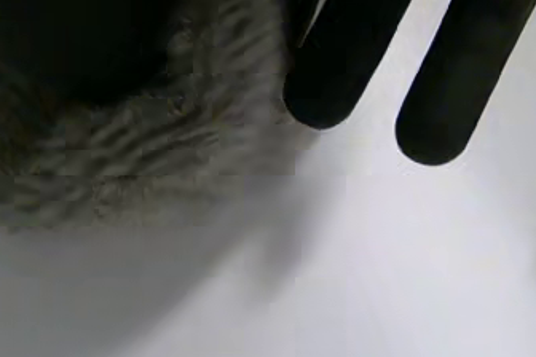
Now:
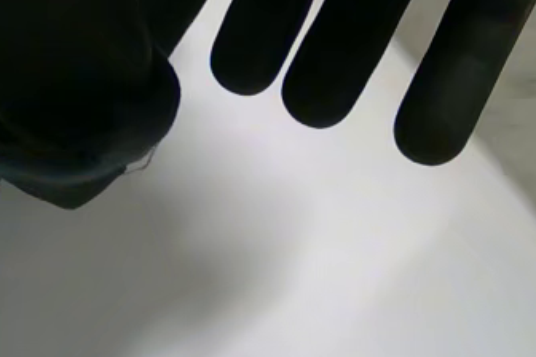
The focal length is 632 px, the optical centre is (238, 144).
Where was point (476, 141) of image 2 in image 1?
out of view
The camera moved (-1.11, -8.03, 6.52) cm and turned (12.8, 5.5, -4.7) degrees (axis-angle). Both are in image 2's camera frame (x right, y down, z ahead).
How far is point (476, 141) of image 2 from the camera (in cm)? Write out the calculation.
Same point in image 1: out of view, so can't triangulate
Estimated depth ≈ 59.4 cm
